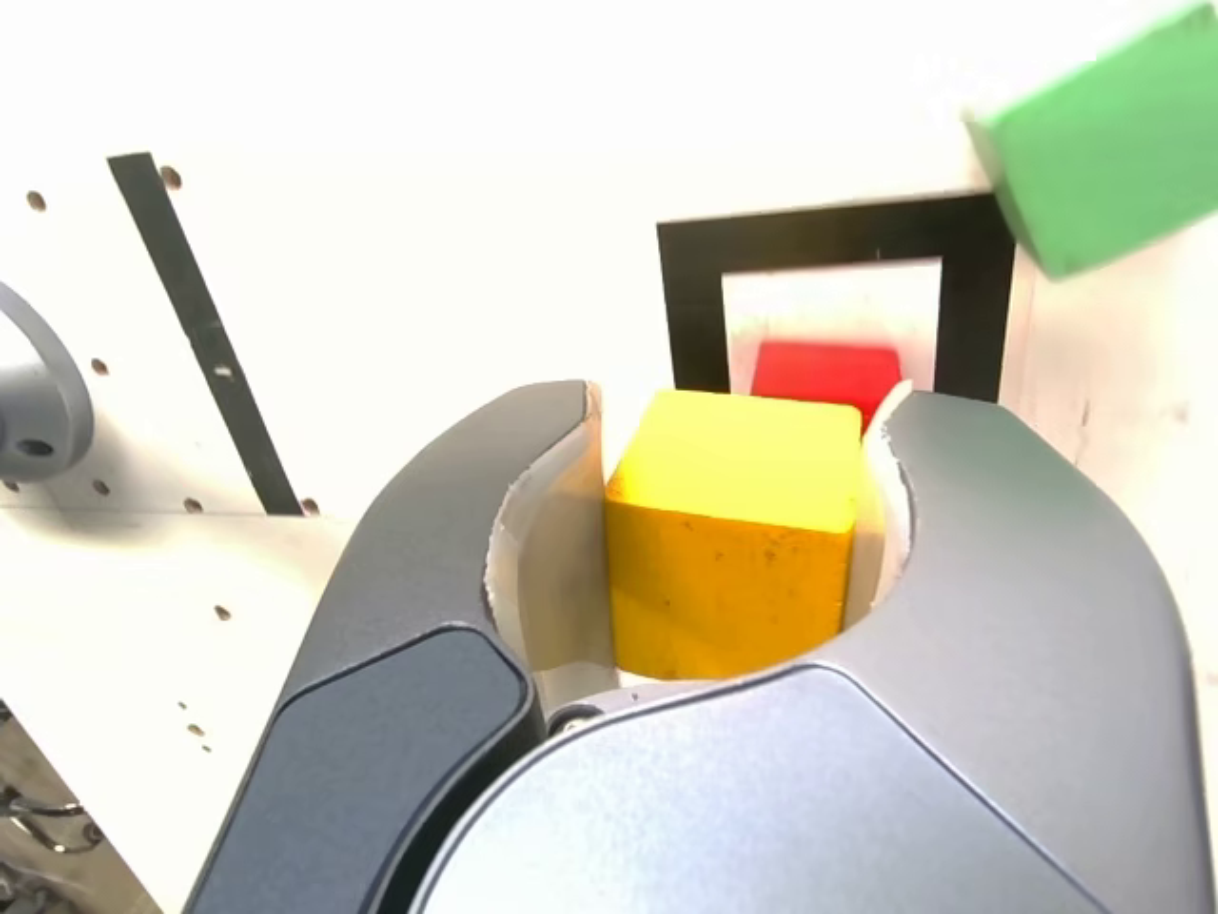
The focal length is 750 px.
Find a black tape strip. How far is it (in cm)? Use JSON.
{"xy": [137, 176], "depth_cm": 25.7}
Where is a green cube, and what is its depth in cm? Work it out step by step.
Pixel: (1100, 162)
Edges: (1088, 66), (1168, 233)
Size in pixels = √((1168 - 1088)² + (233 - 66)²) = 185 px
Real size ≈ 3.9 cm
Distance from the camera = focal length × real size / size in pixels = 750 × 3.9 / 185 = 15.8 cm
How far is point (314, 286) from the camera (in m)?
0.262
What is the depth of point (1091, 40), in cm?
17.3
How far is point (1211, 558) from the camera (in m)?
0.229
